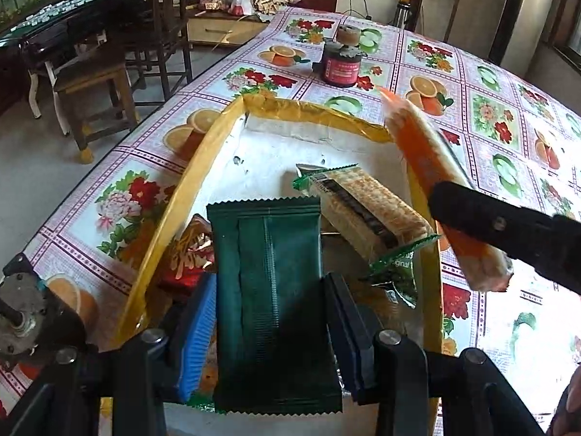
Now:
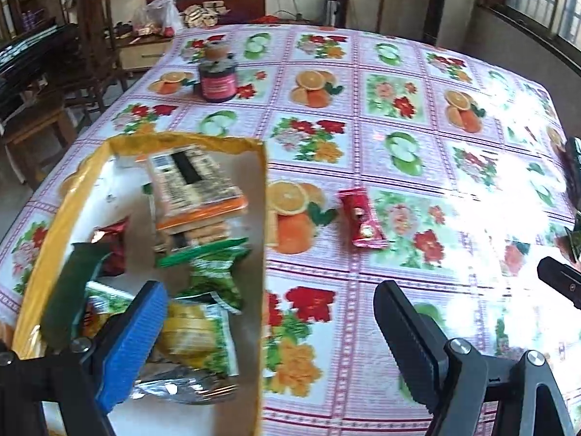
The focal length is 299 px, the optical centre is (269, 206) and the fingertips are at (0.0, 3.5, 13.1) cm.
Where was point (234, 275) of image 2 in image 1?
[414, 266]
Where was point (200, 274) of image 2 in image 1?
[391, 262]
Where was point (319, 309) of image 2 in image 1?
[459, 307]
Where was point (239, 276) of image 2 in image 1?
[415, 268]
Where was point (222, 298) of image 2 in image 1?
[398, 288]
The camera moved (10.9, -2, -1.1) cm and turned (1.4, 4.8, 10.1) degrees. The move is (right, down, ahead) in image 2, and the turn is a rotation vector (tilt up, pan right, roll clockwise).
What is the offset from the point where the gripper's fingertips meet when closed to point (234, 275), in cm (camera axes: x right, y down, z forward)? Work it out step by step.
Match in image 1: (414, 266)
Lens distortion: noticeable, but triangulation still works here
Corrected for the turn = (414, 266) rotated by (-1.4, -4.8, -10.1) degrees = (393, 248)
Parallax in x = 393 − 234 = 159 px
Pixels from centre = 393 − 269 = 124 px
Depth = (focal length × move right − pixels from centre × move ahead) / parallax = (299 × 10.9 − 124 × (-1.1)) / 159 = (3259.1 − (-136.4)) / 159 = 3395.5 / 159 = 21.4 cm
Right of the camera ≈ -2.6 cm
Down from the camera ≈ 5.1 cm
Offset = (right, down, depth) − fingertips = (-2.6, 5.1, 21.4) − (0.0, 3.5, 13.1) = (-2.6, 1.6, 8.3) cm
Between the fingers? no
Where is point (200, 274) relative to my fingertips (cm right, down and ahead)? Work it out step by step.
Match in image 1: (391, 262)
Lens distortion: small
Corrected for the turn = (391, 262) rotated by (-1.4, -4.8, -10.1) degrees = (371, 248)
Parallax in x = 371 − 200 = 171 px
Pixels from centre = 371 − 269 = 102 px
Depth = (focal length × move right − pixels from centre × move ahead) / parallax = (299 × 10.9 − 102 × (-1.1)) / 171 = (3259.1 − (-112.2)) / 171 = 3371.3 / 171 = 19.7 cm
Right of the camera ≈ -4.7 cm
Down from the camera ≈ 4.7 cm
Offset = (right, down, depth) − fingertips = (-4.7, 4.7, 19.7) − (0.0, 3.5, 13.1) = (-4.7, 1.2, 6.6) cm
Between the fingers? no
